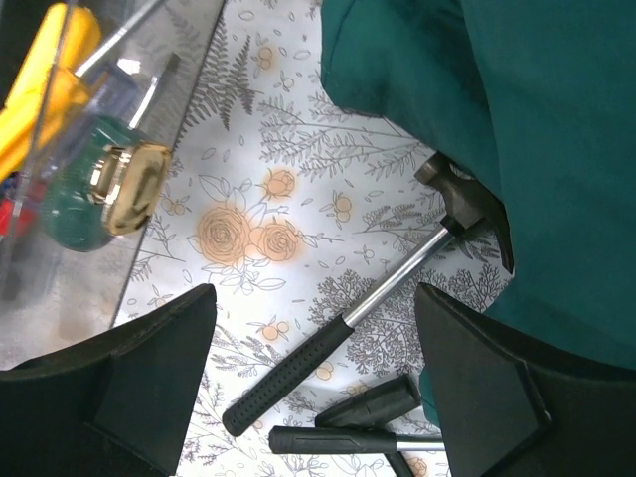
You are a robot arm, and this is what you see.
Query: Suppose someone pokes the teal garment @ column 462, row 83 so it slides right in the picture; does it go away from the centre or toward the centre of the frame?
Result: Away from the centre.
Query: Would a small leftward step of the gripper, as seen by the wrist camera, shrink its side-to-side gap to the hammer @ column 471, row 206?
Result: No.
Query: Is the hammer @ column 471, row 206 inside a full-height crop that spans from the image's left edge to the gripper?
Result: No.
